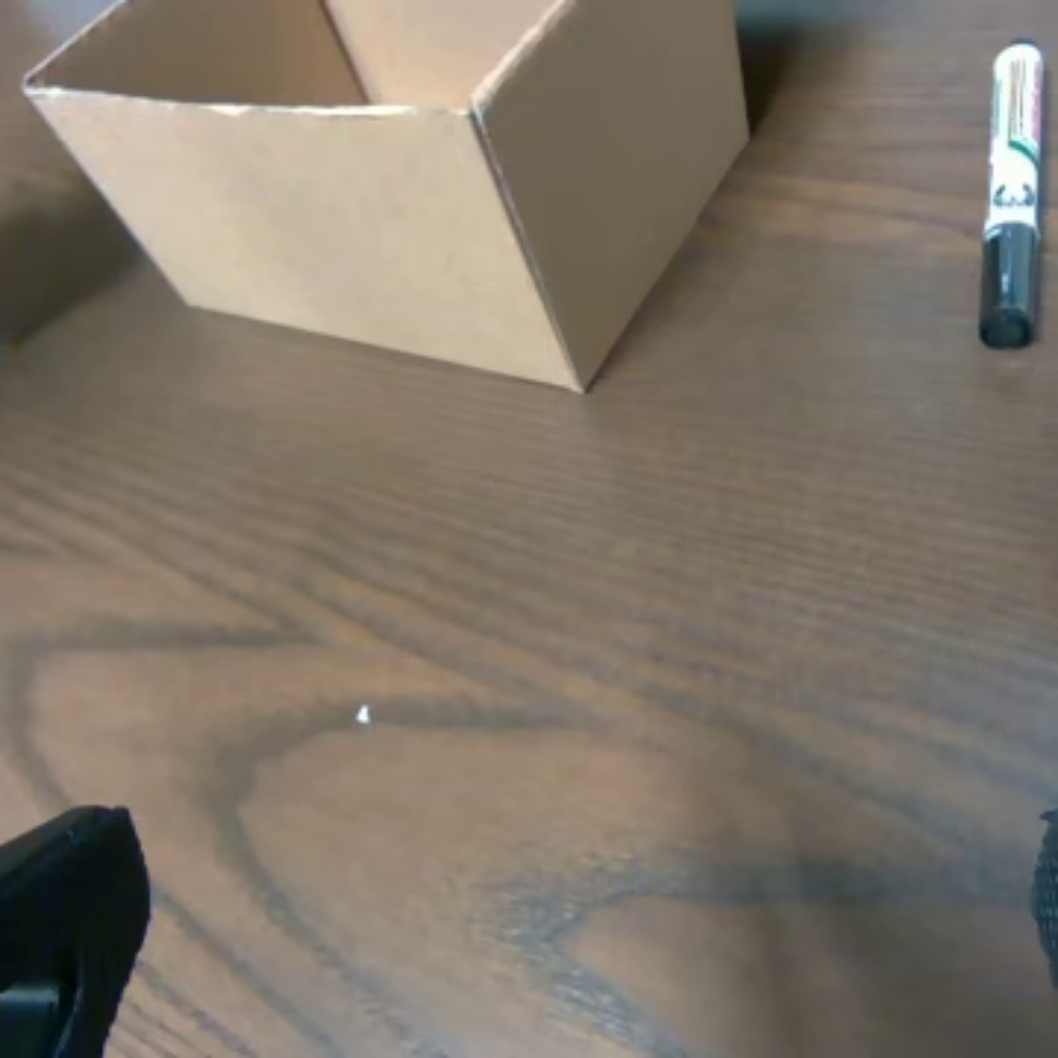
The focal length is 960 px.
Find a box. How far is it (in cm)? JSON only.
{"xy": [407, 174], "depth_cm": 24.8}
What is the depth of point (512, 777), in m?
0.229
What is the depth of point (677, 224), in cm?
32.1
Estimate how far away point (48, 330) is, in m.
0.408
